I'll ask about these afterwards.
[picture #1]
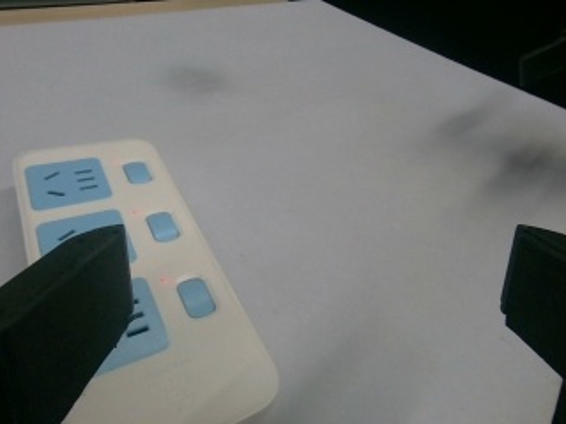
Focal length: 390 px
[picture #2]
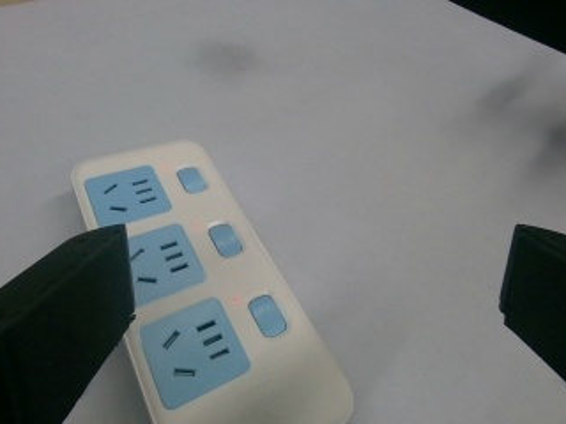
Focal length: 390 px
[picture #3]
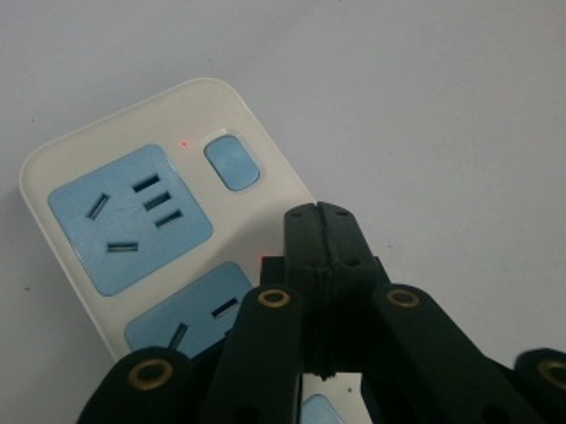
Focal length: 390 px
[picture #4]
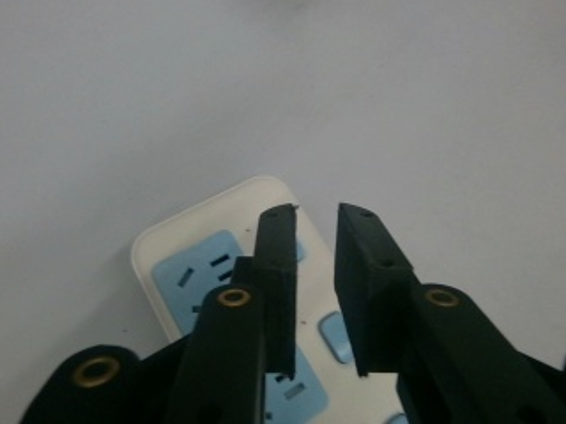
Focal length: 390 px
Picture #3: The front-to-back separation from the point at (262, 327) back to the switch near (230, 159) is six centimetres.
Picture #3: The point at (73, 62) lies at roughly fifteen centimetres from the camera.
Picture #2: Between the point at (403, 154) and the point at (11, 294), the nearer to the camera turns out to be the point at (11, 294).
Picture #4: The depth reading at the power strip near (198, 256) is fifteen centimetres.
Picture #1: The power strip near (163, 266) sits seventeen centimetres from the camera.
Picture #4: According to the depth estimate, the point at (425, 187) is twenty-one centimetres from the camera.
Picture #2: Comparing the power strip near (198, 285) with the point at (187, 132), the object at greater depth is the point at (187, 132).
